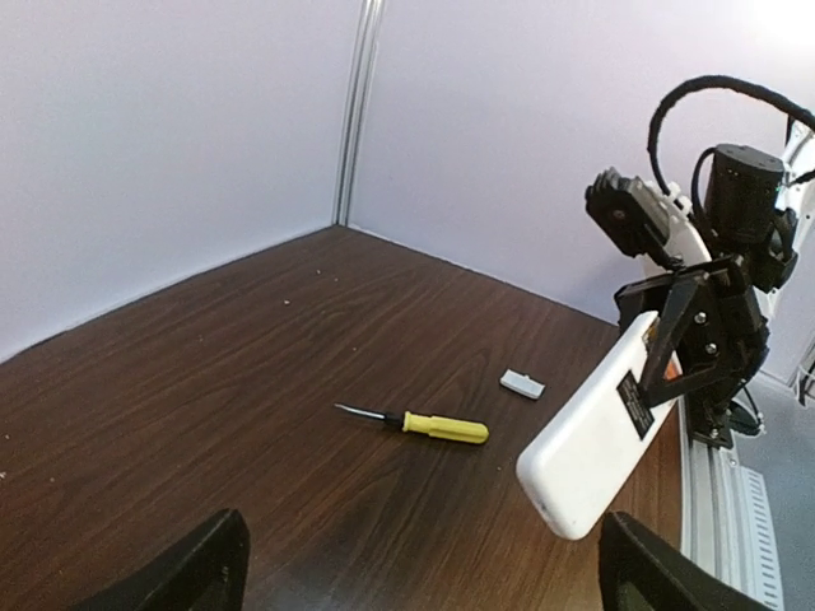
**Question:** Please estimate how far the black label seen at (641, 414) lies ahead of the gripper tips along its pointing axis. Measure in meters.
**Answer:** Looks like 0.099 meters.

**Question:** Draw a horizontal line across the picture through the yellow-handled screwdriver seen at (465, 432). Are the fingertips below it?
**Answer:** Yes.

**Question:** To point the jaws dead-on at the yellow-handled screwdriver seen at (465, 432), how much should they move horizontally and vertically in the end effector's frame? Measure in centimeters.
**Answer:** It's 4.1 centimeters to the right and 17.3 centimeters down in the gripper's frame.

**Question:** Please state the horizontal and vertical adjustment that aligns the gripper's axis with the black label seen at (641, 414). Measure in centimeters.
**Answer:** The in-plane displacement from the gripper axis to the black label seen at (641, 414) amounts to 11.4 centimeters to the right and 4.1 centimeters down.

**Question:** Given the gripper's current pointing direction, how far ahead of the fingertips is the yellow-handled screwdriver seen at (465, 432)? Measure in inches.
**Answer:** I'd say 9.9 inches.

